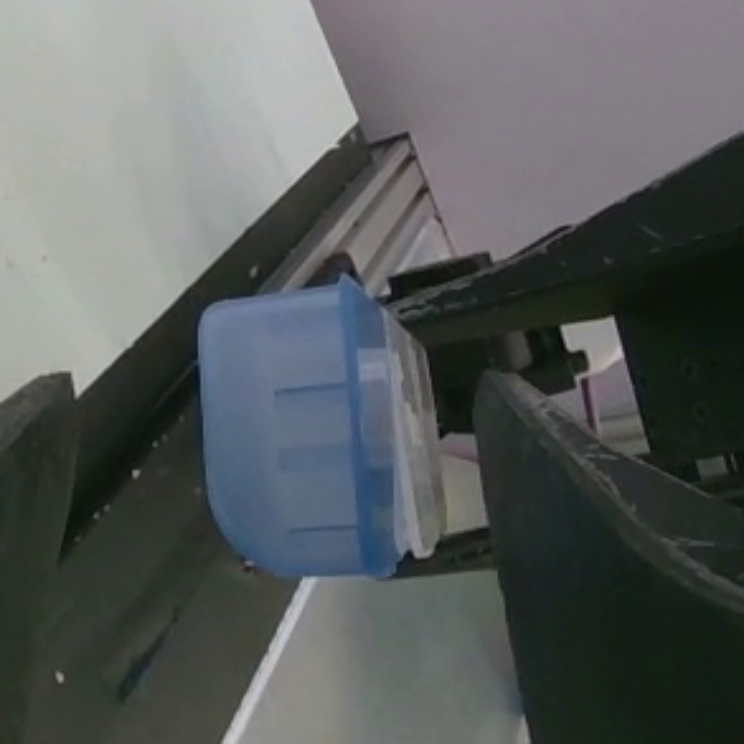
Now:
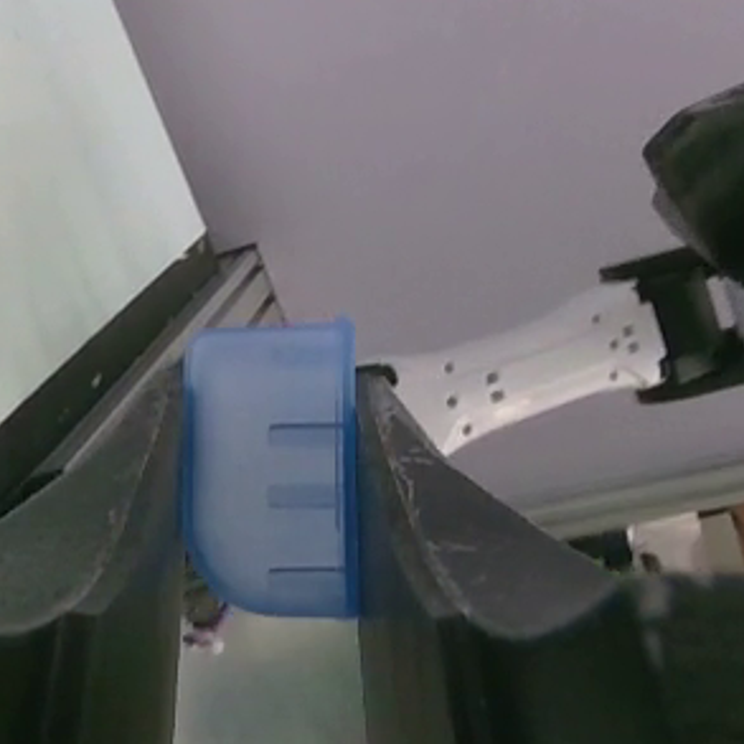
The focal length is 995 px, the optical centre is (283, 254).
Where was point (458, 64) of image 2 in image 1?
out of view
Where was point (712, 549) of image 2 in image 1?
out of view
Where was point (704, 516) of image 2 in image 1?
out of view
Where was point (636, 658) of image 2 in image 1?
on the gripper
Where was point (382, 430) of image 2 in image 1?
on the gripper
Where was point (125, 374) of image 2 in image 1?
[281, 267]
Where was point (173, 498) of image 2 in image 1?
on the gripper
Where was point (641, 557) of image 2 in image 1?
out of view
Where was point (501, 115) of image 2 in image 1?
out of view
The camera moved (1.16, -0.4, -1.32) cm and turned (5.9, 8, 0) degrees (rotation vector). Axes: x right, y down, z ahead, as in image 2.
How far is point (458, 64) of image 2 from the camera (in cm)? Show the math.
Same point in image 1: out of view, so can't triangulate
Depth by eye: about 76.8 cm
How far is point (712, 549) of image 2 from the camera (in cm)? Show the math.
Same point in image 1: out of view, so can't triangulate
Depth by eye: about 94.0 cm
